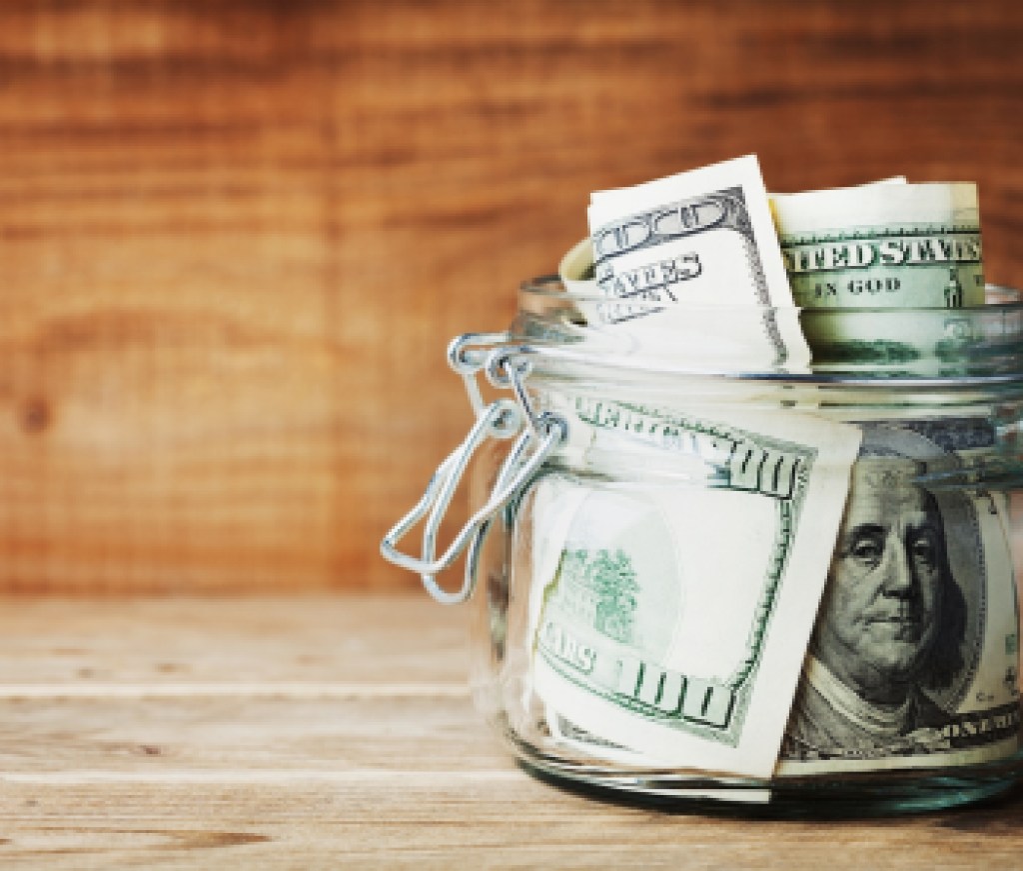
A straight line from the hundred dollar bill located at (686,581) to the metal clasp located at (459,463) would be 5.6 centimeters long.
